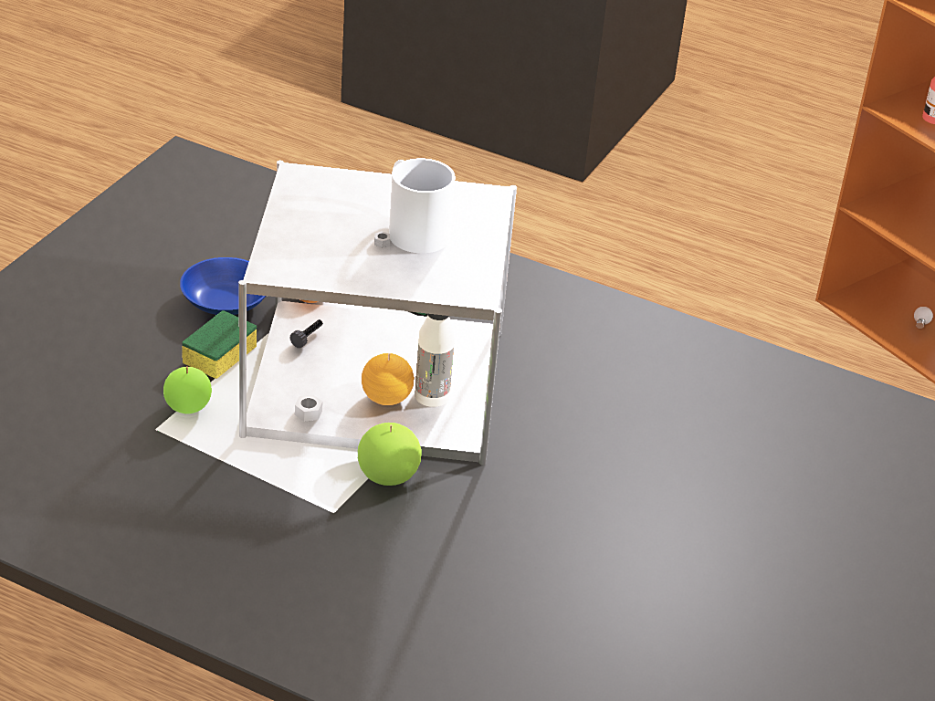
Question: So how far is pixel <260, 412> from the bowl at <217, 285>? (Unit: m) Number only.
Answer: 0.30

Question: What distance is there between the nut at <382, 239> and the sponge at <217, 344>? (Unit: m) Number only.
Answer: 0.31

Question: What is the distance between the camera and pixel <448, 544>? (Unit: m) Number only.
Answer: 2.31

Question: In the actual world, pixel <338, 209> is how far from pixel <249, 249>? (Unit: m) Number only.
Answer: 0.38

